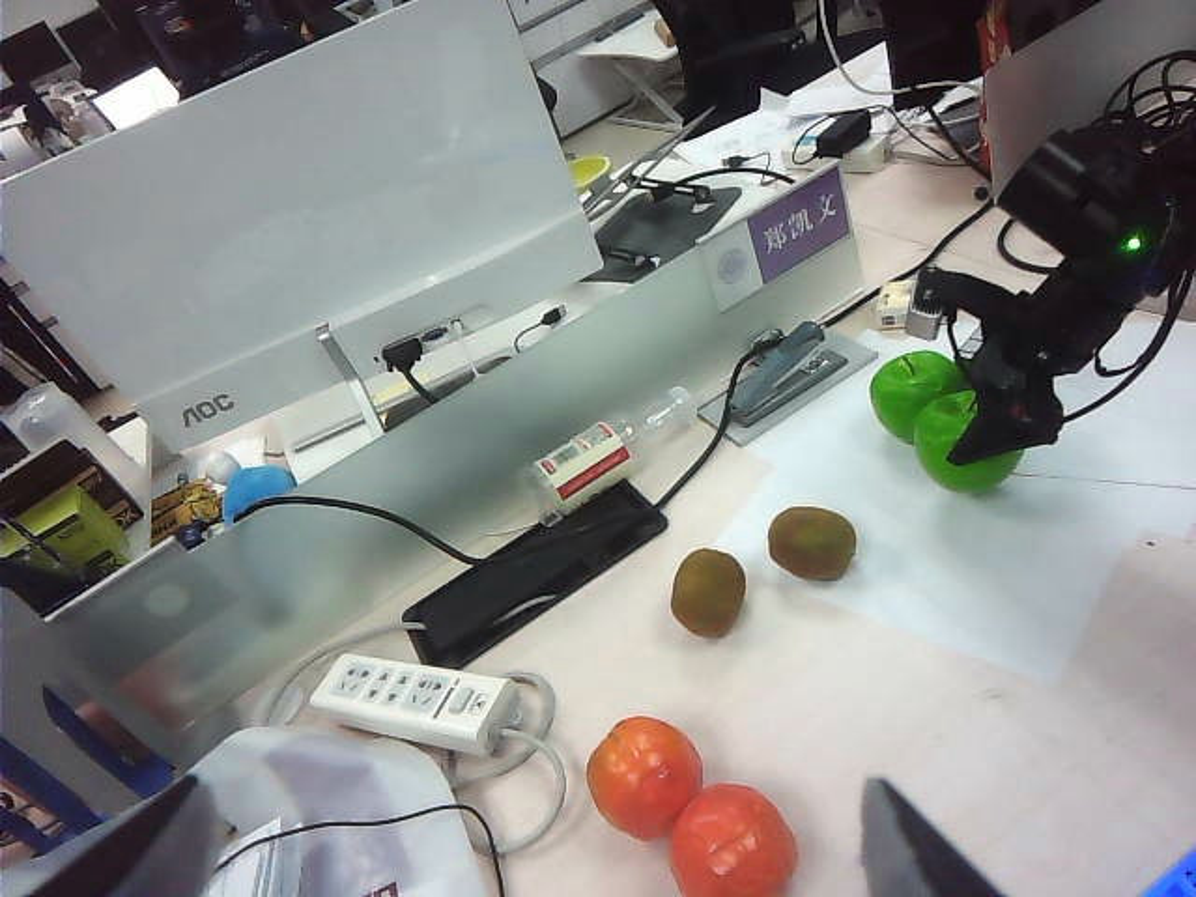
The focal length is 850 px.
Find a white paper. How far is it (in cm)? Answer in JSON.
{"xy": [998, 574], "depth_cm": 65.1}
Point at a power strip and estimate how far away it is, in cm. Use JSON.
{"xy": [413, 701], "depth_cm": 70.3}
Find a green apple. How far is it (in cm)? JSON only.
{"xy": [916, 378], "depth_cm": 74.6}
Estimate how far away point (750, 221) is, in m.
0.872
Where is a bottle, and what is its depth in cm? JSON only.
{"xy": [608, 449], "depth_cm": 84.8}
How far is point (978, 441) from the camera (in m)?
0.630
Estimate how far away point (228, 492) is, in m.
1.038
